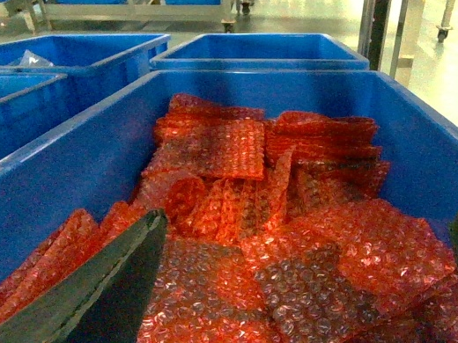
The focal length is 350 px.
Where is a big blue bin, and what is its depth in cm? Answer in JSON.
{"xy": [219, 52], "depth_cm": 97.2}
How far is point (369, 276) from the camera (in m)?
0.244
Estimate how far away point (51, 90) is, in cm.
49.1
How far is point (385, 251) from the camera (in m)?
0.257
